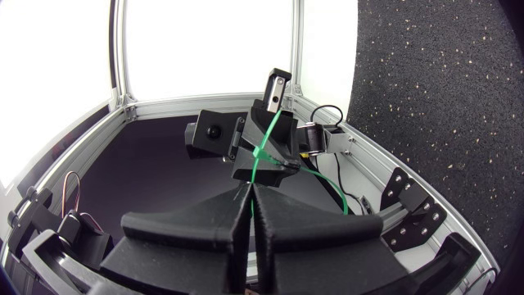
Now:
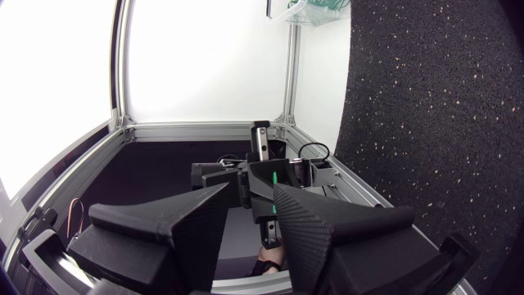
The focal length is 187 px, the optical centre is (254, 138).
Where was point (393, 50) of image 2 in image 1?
[402, 12]
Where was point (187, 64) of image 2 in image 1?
[189, 36]
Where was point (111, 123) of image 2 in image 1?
[112, 102]
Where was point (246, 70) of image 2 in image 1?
[250, 41]
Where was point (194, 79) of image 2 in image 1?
[196, 52]
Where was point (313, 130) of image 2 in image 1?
[321, 98]
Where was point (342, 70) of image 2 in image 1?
[351, 35]
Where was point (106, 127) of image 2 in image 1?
[107, 106]
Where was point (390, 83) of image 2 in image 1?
[401, 44]
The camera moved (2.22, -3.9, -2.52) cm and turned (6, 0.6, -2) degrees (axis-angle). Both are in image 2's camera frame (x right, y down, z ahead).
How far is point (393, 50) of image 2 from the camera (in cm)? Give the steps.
In image 1: (402, 12)
Lens distortion: too large to triangulate
Depth by eye ≈ 27.4 cm
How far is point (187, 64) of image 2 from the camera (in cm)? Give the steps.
In image 1: (189, 36)
Lens distortion: too large to triangulate
Depth by eye ≈ 69.4 cm
